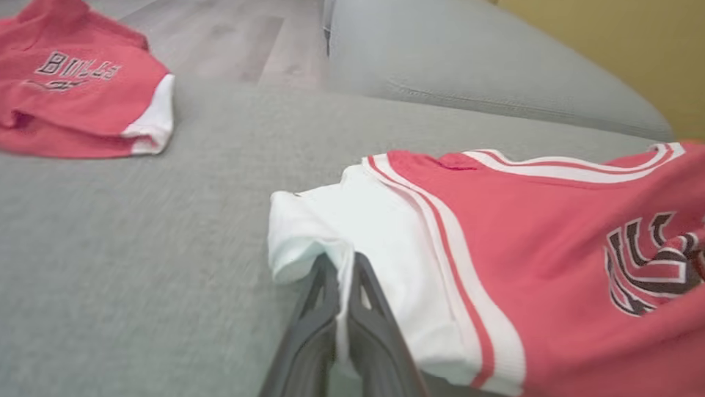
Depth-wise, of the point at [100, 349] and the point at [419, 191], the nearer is the point at [100, 349].
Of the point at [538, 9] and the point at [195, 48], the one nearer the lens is the point at [538, 9].
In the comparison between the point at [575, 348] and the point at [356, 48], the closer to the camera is the point at [575, 348].
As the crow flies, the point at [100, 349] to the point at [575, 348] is 17 centimetres.
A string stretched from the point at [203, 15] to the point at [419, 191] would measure 214 centimetres.
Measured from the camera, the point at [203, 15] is 192 centimetres away.
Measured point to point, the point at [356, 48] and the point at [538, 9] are 79 centimetres apart.
